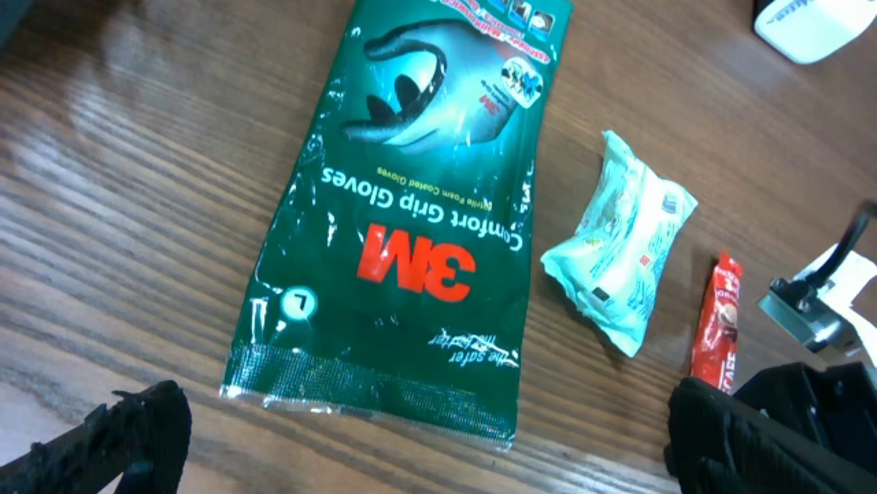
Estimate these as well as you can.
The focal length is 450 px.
does the gripper need to shift left to line up with the teal packet at (x=378, y=335) -> yes
How far is it, along the gripper's heading, from the fingertips to the teal packet at (x=378, y=335) in meters? No need to be exact. -> 0.10
